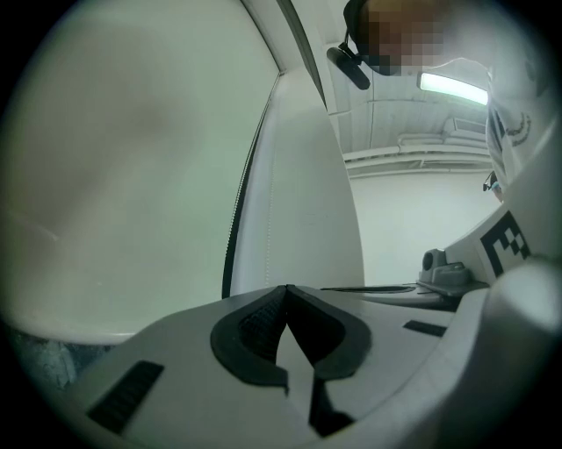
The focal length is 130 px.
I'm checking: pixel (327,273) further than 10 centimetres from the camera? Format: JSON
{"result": true}

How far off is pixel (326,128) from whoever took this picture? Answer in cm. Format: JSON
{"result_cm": 28.1}

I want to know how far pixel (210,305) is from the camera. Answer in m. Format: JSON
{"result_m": 0.068}

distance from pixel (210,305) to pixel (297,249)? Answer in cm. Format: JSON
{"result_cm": 15.8}

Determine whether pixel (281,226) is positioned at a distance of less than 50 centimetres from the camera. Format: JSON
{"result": true}

